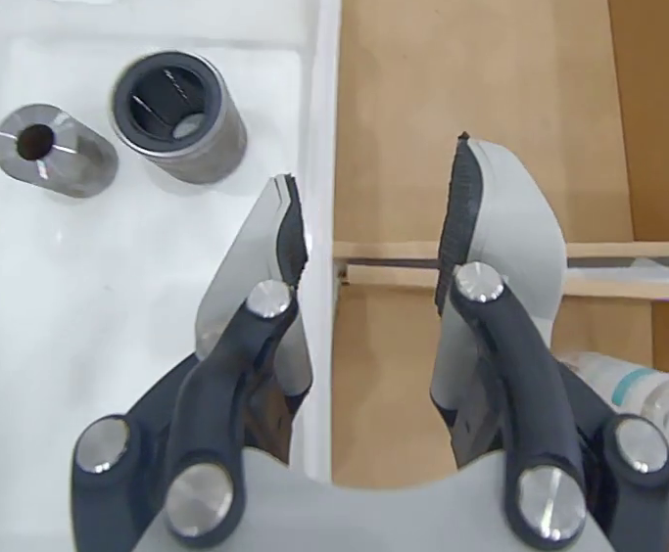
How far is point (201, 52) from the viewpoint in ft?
0.908

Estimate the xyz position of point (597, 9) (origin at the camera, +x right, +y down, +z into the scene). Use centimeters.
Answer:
(18.5, -18.6, 28.1)

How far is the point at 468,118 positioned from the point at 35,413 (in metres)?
0.294

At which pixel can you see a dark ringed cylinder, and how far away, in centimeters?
(178, 115), 25.5 centimeters

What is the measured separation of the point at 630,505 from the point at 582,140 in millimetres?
276

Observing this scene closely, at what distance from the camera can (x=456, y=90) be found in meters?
0.280

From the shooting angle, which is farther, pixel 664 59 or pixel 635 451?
pixel 664 59

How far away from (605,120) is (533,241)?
25.1cm

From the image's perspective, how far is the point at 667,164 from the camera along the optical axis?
0.250 metres

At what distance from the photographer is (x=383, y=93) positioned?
27.8cm

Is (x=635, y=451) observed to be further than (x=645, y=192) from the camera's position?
No

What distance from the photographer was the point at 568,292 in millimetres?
217

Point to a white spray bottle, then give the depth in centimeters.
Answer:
(668,411), 18.8 centimeters

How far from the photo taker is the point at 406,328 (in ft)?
0.922

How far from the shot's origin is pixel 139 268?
0.916 ft

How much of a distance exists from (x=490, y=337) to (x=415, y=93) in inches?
9.21

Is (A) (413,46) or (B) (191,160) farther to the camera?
(A) (413,46)

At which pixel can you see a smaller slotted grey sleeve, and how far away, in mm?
(54, 149), 226 mm

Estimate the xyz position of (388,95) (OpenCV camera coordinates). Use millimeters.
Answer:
(31, -112, 279)

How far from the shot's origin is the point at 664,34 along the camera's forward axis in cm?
23.9
